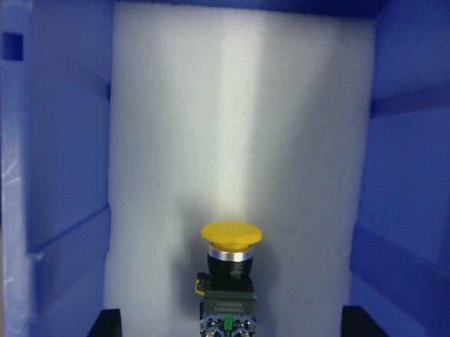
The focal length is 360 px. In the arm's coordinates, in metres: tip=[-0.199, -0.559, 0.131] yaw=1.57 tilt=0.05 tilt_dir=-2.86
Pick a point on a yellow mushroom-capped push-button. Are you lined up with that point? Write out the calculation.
Yellow mushroom-capped push-button: pixel (228, 236)
Where the gripper would land: (224, 275)
Gap right in the image ≈ 0.003 m
Gap up in the image ≈ 0.024 m
Image right, in the arm's axes = (cos(yaw), sin(yaw)) = (cos(1.57), sin(1.57)) = (0.001, 1.000)
Image up, in the arm's axes = (-sin(yaw), cos(yaw)) = (-1.000, 0.001)
Move = gap right · image right + gap up · image up = 0.003 · (0.001, 1.000) + 0.024 · (-1.000, 0.001) = (-0.024, 0.003) m
Target = tip + move = (-0.199, -0.559) + (-0.024, 0.003) = (-0.223, -0.556) m
Length of the move = √((-0.024)² + 0.003²) = 0.024 m
Lined up (within 0.02 m)? 0.024 ≥ 0.02, so no
